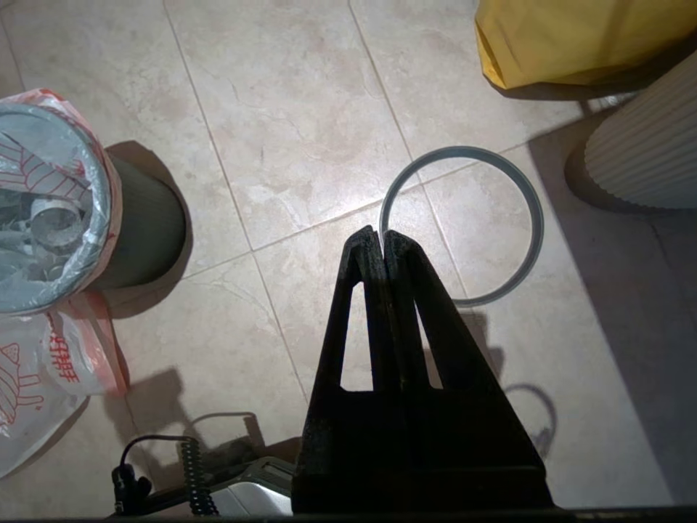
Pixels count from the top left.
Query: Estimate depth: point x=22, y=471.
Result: around 33.1 inches
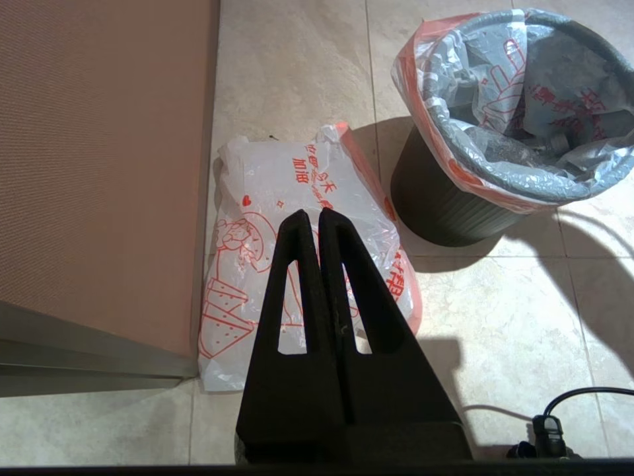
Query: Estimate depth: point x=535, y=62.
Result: around 23.3 inches
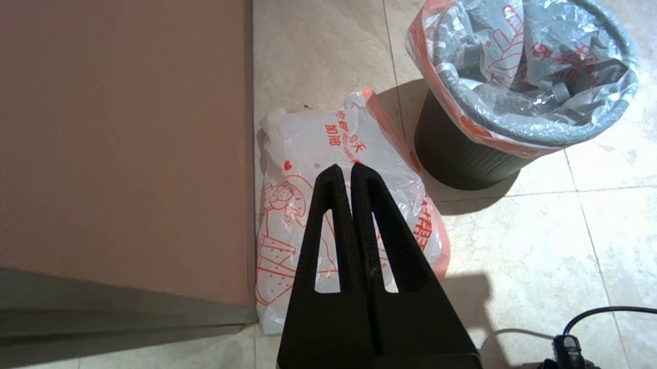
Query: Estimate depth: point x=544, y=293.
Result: around 27.1 inches
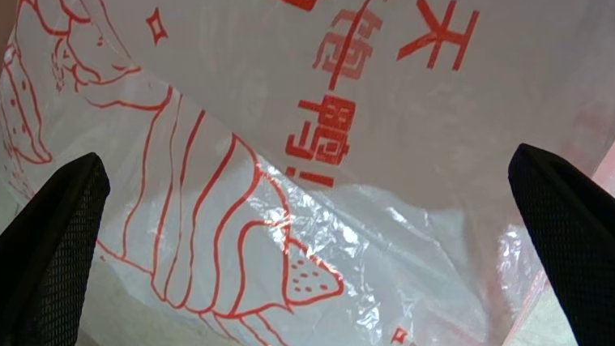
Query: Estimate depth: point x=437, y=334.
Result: around 8.6 inches
